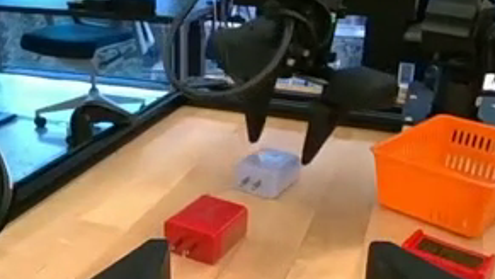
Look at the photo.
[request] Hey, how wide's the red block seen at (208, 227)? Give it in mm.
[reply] About 60 millimeters.
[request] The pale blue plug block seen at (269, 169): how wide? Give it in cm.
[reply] About 5.9 centimeters.
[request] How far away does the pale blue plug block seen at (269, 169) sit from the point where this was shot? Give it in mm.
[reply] About 542 millimeters.
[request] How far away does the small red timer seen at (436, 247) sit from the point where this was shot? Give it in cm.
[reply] About 43.0 centimeters.
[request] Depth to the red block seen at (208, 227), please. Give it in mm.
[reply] About 416 millimeters.
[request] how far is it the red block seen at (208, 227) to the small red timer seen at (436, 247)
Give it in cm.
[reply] About 17.9 centimeters.
